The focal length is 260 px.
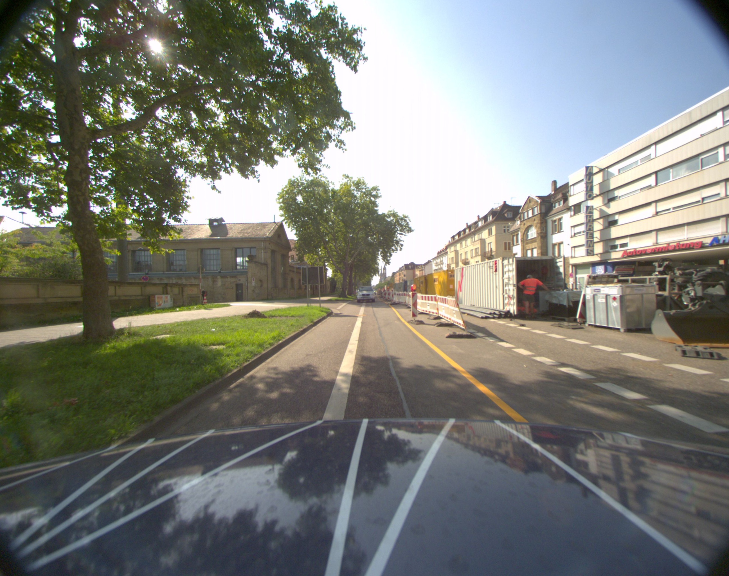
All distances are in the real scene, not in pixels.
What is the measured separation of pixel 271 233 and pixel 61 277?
20.7 meters

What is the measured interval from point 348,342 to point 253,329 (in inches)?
158

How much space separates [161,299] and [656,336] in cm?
2124

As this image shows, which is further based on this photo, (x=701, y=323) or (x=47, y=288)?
(x=47, y=288)

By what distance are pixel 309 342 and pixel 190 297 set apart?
15028 mm

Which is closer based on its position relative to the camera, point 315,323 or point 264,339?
point 264,339

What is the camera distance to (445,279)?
19550 millimetres

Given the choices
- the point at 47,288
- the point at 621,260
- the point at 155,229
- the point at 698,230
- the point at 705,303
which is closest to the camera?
the point at 705,303

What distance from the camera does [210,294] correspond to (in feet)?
94.6

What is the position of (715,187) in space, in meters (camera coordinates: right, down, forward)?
(27.92, -8.24, 20.47)

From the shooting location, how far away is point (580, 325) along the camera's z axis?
848cm

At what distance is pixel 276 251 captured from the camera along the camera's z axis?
3674 centimetres

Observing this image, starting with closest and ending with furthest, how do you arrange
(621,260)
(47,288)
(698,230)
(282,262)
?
(47,288) → (698,230) → (621,260) → (282,262)

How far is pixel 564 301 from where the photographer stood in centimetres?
900

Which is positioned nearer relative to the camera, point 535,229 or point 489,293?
point 489,293

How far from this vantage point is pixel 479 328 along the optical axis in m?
9.30

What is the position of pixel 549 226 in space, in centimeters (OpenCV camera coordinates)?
(2782, -973, 3870)

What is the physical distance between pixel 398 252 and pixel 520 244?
22.0 meters

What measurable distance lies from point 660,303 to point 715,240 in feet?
78.2

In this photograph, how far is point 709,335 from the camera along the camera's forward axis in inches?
230

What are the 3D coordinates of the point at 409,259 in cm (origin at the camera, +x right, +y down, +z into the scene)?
(179, -130, 1052)

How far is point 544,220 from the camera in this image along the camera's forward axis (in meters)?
39.1

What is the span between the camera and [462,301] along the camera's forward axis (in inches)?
631
